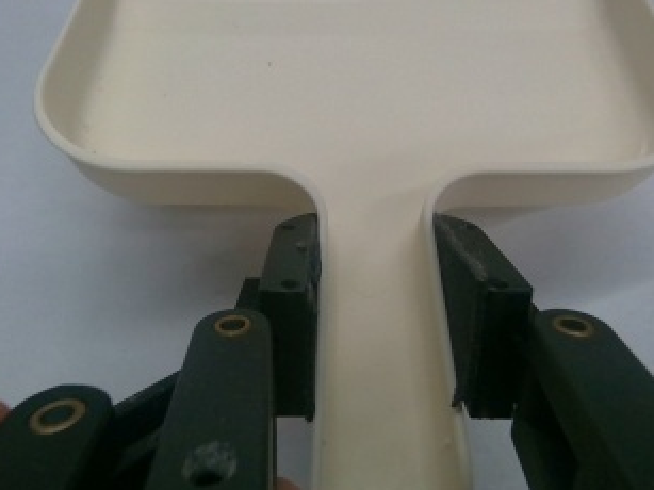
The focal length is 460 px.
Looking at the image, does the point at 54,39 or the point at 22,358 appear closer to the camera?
the point at 22,358

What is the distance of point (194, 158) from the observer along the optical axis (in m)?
0.121

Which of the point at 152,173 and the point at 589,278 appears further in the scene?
the point at 589,278

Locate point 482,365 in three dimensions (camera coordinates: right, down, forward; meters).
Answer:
(0.025, 0.019, 0.074)

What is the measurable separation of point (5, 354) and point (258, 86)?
0.105 metres

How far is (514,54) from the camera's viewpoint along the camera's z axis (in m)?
0.148

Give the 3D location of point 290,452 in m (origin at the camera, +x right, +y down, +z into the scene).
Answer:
(-0.008, 0.046, 0.101)

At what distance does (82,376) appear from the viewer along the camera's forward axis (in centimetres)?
12.5

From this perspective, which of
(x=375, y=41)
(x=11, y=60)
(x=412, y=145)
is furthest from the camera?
(x=11, y=60)

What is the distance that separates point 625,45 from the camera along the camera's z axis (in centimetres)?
13.9

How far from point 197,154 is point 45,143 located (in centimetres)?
9.0

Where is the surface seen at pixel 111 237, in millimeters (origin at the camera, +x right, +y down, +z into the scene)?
(-69, -2, 148)

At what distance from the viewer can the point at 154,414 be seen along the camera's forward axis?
0.065m

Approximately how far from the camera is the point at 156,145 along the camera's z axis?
0.410ft

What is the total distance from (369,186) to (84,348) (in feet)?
0.299

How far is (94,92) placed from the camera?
0.131 meters

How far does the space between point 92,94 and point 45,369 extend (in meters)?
0.078

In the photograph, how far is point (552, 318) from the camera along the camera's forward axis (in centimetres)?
7.0

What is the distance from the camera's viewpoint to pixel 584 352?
0.207ft

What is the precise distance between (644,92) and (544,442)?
0.111 metres

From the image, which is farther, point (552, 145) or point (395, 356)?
point (552, 145)

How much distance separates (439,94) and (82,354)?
12.7 centimetres

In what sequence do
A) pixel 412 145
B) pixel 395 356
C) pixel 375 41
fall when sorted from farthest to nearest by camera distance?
pixel 375 41 → pixel 412 145 → pixel 395 356
